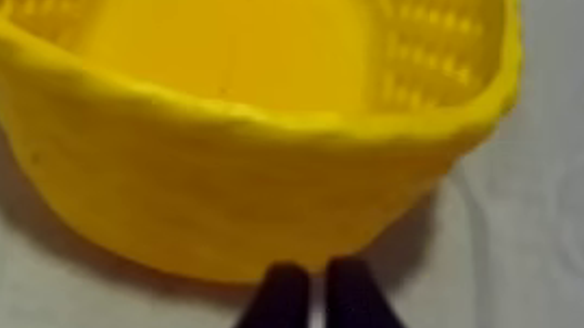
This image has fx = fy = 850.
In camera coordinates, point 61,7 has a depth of 0.33 m.
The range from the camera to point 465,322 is 0.31 m.
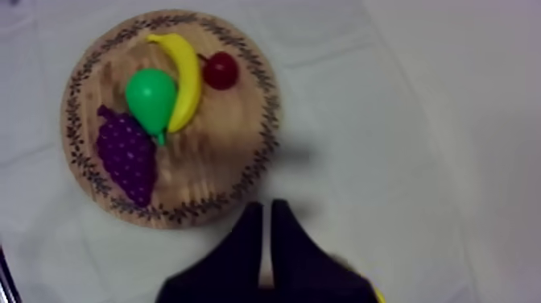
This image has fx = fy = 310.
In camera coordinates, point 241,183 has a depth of 0.38 m.
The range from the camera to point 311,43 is 0.46 m.
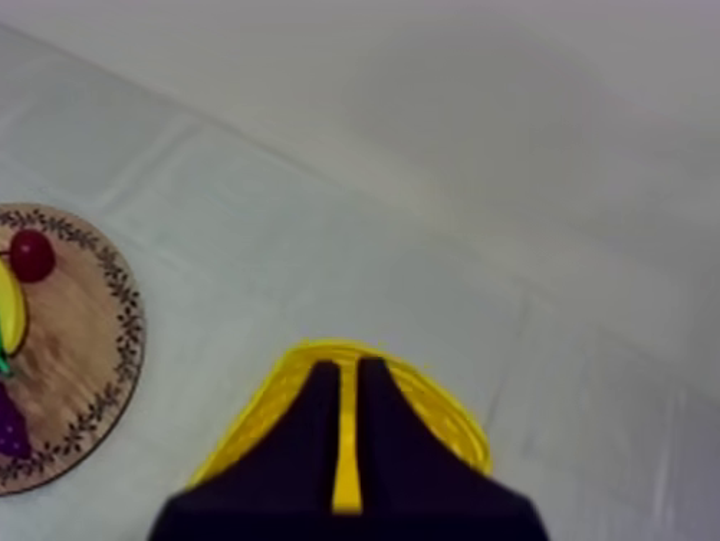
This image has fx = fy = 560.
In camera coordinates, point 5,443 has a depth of 0.37 m.
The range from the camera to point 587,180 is 0.54 m.
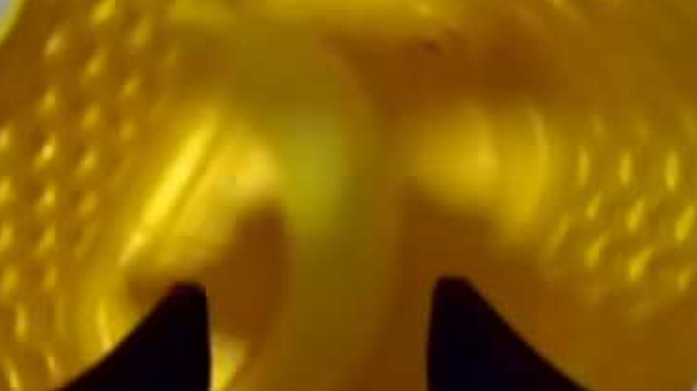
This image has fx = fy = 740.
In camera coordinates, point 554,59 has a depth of 0.21 m.
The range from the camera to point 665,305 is 0.19 m.
